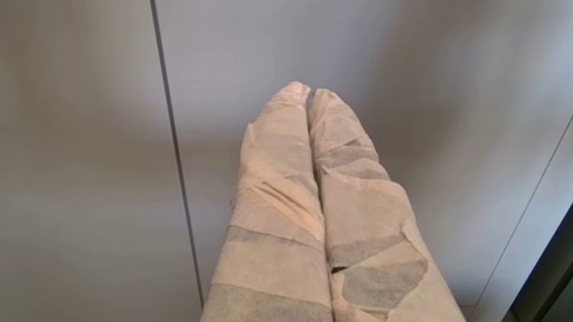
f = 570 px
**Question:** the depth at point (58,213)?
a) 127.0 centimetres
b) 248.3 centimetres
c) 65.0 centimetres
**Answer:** c

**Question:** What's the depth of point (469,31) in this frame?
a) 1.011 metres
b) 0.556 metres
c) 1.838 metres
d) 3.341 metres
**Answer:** b

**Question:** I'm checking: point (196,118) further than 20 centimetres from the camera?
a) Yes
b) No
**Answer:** a

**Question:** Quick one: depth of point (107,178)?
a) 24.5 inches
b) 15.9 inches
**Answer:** a

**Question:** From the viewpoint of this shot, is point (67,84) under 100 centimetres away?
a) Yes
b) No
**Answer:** a

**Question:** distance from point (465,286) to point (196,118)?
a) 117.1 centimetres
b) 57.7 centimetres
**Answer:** b

